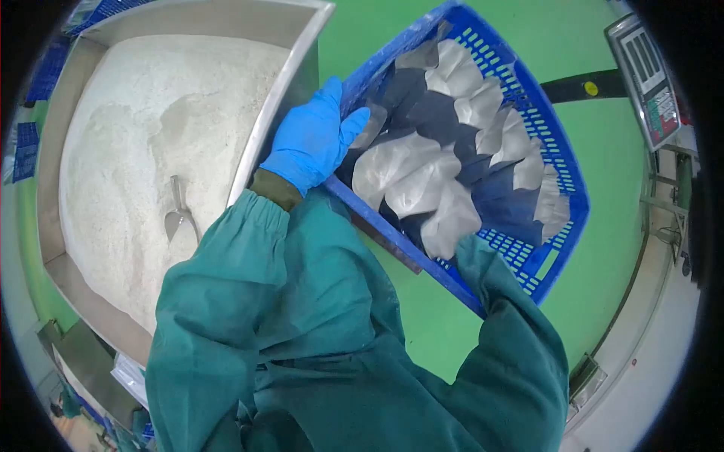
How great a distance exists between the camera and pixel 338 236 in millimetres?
298

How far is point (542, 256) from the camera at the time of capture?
45.2 centimetres

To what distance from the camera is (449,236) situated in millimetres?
452

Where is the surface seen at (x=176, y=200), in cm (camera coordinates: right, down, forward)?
(-37.9, -6.4, 38.9)

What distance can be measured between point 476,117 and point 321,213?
1.540ft

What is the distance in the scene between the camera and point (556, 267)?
0.399 metres

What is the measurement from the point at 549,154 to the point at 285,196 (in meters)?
0.583

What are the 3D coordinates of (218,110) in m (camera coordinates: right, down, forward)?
(-0.234, -0.210, 0.315)

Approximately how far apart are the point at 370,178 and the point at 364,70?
0.273 m

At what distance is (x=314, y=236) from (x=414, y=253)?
13.8 centimetres

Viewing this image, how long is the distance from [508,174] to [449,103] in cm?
20.4

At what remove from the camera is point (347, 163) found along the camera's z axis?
13.86 inches

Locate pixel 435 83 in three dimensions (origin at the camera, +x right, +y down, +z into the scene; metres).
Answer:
(0.198, -0.354, 0.448)

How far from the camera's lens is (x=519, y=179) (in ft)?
1.653

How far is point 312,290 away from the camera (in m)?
0.278

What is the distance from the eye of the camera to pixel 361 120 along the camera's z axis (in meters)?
0.240

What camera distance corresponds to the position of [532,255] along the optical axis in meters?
0.473
